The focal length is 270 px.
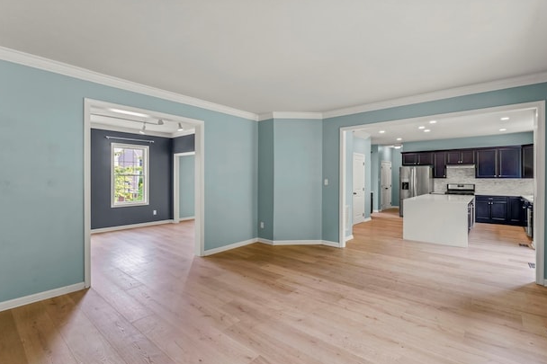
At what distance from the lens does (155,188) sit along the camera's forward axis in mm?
7776

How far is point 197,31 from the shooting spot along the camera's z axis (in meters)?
2.37

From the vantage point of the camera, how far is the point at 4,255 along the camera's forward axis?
9.06 feet

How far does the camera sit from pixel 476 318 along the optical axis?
2.56 m

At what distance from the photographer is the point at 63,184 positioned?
3139mm

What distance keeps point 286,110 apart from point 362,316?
3.79m

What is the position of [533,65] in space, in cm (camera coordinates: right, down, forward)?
(299, -135, 304)

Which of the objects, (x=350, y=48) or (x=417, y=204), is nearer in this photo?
(x=350, y=48)

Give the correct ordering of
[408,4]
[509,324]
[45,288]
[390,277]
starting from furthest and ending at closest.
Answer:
[390,277] > [45,288] > [509,324] > [408,4]

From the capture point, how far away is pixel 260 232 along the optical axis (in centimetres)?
563

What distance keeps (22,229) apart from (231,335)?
8.22ft

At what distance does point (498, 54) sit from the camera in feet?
9.09

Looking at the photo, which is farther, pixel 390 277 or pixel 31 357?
pixel 390 277

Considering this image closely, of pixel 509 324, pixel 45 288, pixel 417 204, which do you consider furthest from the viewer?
pixel 417 204

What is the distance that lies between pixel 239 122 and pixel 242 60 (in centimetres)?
233

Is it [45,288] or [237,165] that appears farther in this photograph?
[237,165]

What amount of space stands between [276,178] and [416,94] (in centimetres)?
280

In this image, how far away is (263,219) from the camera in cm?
556

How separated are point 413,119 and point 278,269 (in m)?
3.18

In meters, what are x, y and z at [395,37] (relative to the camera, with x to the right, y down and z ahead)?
(1.12, -1.34, 2.44)

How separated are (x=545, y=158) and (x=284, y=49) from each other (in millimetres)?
3496

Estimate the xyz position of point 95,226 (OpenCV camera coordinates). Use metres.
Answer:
(-4.32, 1.07, 6.56)

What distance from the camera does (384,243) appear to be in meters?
5.51
